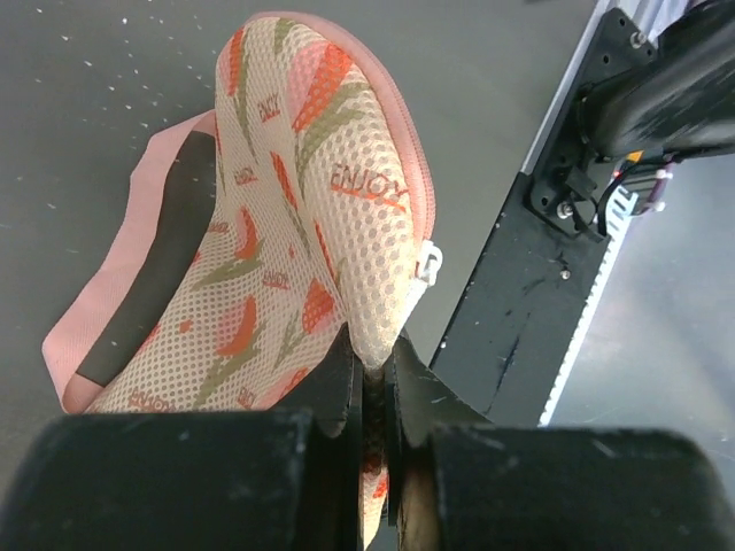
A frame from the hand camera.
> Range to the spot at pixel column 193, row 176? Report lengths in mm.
~259 mm
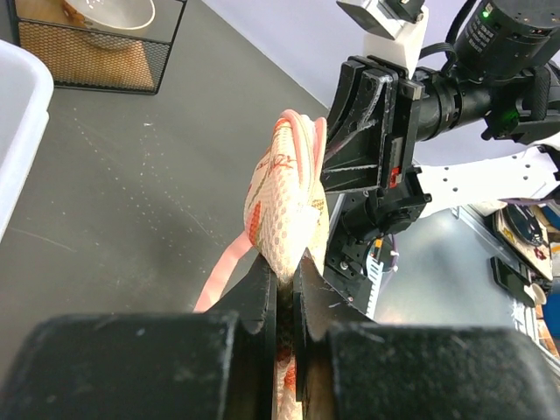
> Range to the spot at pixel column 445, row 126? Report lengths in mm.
~299 mm
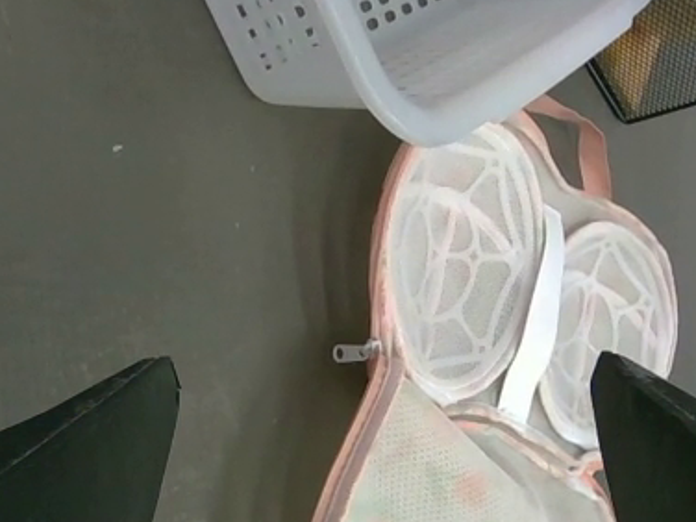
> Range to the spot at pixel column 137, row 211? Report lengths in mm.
~288 mm
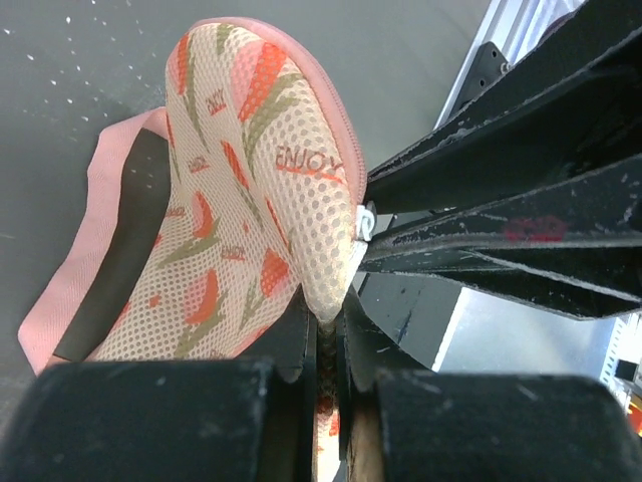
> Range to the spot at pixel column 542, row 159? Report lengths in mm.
~107 mm
